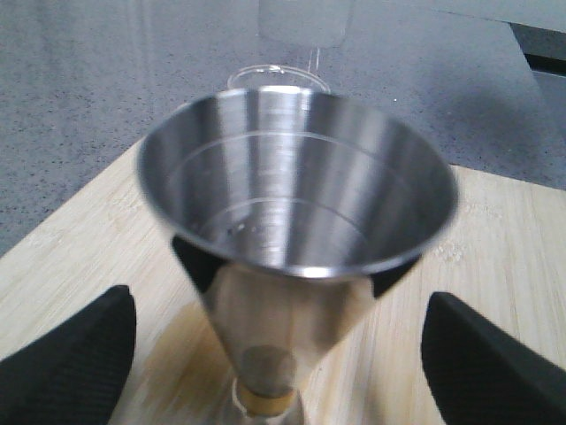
Question: Is the cup located at column 293, row 195 less than 6 inches from the camera? Return a boolean.
Answer: true

Question: Depth-wise, which is further back, the point at column 143, row 117 or the point at column 142, row 220?
Answer: the point at column 143, row 117

Question: What's the depth to the point at column 496, row 13? (in inches)
Answer: roughly 26.2 inches

Question: The point at column 232, row 55 — depth? (in inches)
Answer: roughly 17.5 inches

Question: So how much further back is the point at column 7, row 174 than the point at column 150, row 215, then? (in inches)
Answer: roughly 1.6 inches

Question: Quick check: how far is the point at column 7, row 174 from the cup located at column 293, row 195? (in inches)
Answer: roughly 9.2 inches

Question: Can you measure the point at column 142, row 220 to the point at column 143, row 117? (in inches)
Answer: roughly 5.5 inches

Question: How far are the point at column 496, row 13 and the point at column 232, row 55 from each other? (in inches)
Answer: roughly 17.9 inches

